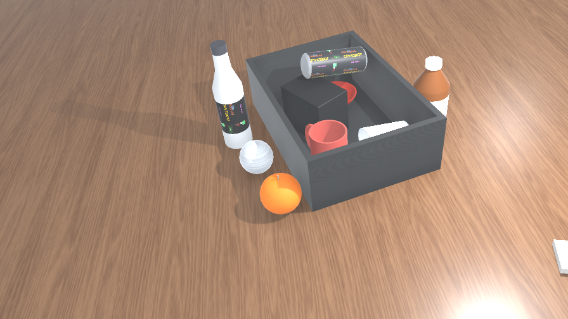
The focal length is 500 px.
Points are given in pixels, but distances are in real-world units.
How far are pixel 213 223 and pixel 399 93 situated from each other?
0.440 m

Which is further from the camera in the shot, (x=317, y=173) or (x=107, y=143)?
(x=107, y=143)

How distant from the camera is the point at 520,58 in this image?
119.1 cm

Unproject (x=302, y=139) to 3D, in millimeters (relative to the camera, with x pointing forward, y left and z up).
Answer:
(1045, -39, 42)

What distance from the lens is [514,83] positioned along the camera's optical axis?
3.667 ft

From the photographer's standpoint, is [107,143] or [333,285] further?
[107,143]

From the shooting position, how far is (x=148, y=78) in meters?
1.318

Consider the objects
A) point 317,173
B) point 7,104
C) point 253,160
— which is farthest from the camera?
point 7,104

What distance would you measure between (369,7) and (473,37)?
0.342m

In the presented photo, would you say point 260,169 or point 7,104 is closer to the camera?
point 260,169

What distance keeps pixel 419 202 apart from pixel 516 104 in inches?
14.59

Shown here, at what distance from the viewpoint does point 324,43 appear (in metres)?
1.122

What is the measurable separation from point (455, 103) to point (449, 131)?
0.101m

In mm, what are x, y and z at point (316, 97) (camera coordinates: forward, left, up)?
(984, -65, 124)

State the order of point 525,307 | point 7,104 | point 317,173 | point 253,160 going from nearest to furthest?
point 525,307 < point 317,173 < point 253,160 < point 7,104

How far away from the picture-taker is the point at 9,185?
104.4 cm

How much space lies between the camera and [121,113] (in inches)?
47.37

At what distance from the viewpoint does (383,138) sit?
837 mm

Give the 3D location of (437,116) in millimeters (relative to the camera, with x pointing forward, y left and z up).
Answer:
(866, -268, 76)

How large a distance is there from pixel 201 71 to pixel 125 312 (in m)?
0.721

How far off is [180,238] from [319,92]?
0.394 m

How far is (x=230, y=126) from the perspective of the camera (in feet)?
3.323

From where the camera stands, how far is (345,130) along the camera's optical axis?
89.5cm
